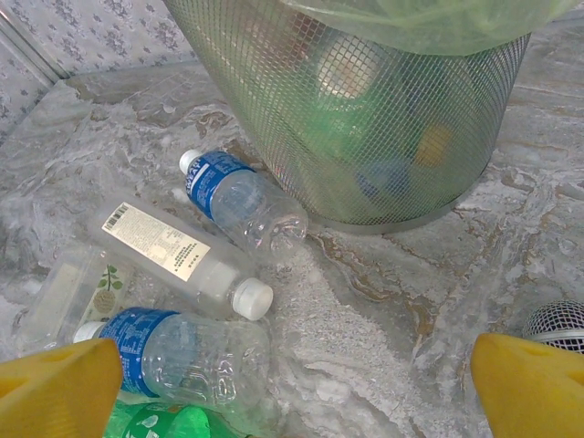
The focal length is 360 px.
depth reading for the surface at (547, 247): 26.7 cm
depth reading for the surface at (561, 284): 25.1 cm
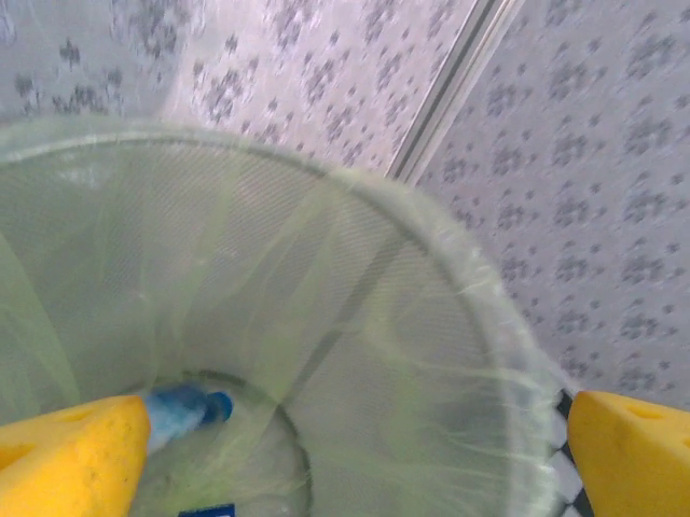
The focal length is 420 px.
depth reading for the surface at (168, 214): 25.7 cm
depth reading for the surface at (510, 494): 16.2 cm
